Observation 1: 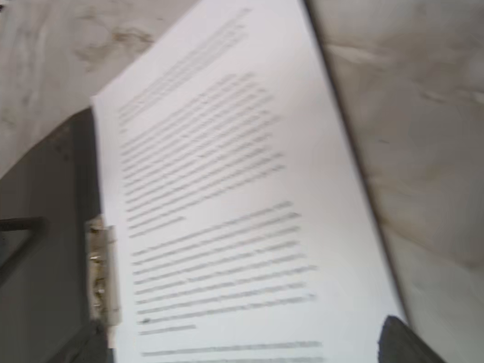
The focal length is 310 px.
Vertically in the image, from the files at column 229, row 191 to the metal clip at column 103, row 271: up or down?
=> down
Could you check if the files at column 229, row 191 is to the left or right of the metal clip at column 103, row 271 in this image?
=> right
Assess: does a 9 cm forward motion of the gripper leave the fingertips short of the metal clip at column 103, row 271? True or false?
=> true
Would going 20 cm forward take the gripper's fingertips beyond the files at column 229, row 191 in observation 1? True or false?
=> true
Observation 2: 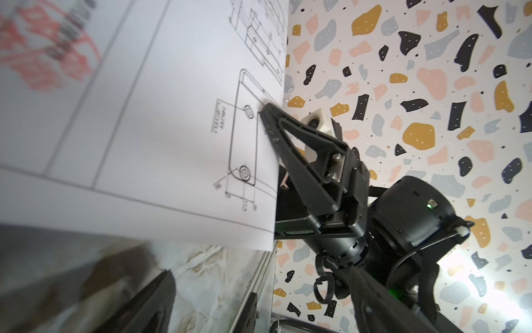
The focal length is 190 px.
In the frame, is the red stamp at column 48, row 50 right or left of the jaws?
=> left
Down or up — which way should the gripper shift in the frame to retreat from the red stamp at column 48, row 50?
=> down
